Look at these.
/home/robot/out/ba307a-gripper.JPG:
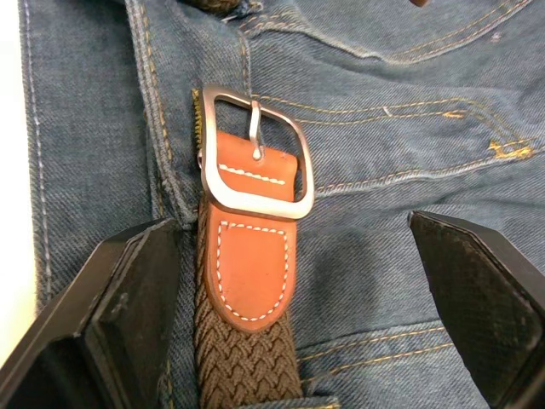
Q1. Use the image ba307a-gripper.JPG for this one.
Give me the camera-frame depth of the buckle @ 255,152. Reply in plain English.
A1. Close to 10.5 cm.

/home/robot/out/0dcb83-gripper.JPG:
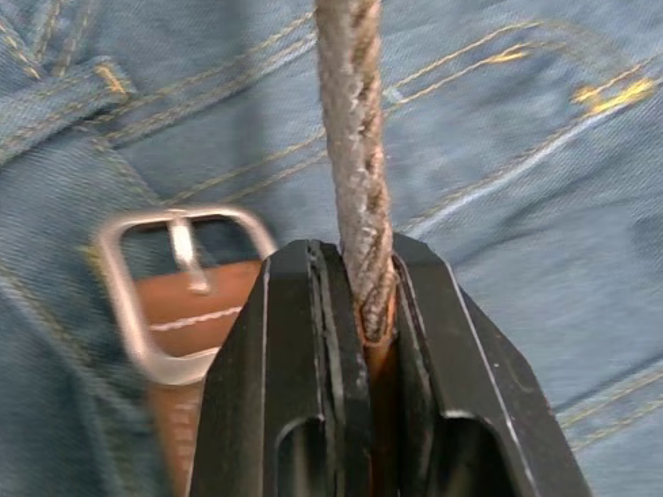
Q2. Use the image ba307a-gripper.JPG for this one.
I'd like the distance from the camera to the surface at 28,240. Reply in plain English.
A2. Approximately 9.9 cm.

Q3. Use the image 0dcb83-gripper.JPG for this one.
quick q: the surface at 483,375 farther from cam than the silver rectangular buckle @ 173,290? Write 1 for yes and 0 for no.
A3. 0

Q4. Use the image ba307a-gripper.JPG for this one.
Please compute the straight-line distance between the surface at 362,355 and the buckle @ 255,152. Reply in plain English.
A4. Around 7.2 cm.

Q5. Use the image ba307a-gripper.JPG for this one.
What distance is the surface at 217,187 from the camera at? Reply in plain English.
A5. I'd estimate 9.2 cm.

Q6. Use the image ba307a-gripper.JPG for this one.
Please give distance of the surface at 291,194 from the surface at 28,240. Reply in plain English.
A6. Around 8.2 cm, point to point.

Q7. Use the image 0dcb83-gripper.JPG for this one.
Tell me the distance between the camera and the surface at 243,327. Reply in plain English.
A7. Its depth is about 6.7 cm.

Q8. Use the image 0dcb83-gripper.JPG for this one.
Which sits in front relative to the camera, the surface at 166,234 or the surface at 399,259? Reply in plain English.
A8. The surface at 399,259 is nearer the lens.

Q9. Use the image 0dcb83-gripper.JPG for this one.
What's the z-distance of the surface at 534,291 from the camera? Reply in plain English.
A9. Somewhere near 14.8 cm.

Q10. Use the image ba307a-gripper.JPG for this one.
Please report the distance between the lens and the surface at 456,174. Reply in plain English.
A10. It's about 14.7 cm away.

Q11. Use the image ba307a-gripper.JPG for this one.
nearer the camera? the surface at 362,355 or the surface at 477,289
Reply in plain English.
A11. Closer: the surface at 477,289

